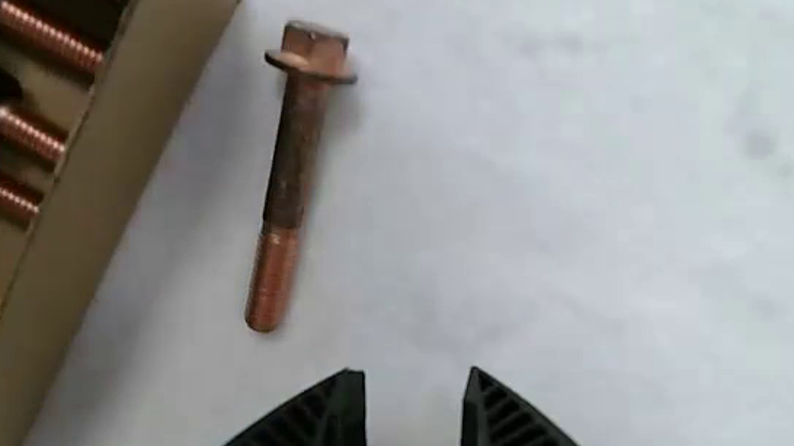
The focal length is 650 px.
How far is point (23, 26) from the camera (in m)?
0.158
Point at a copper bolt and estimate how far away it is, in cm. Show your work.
Location: (293, 170)
Edge pixels: (293, 289), (313, 25)
Apparent size = √((313 - 293)² + (289 - 25)²) = 265 px
Physical size ≈ 7.0 cm
Distance = focal length · physical size / apparent size = 650 · 7.0 / 265 = 17.2 cm
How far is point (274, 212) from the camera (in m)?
0.171
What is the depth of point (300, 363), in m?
0.194
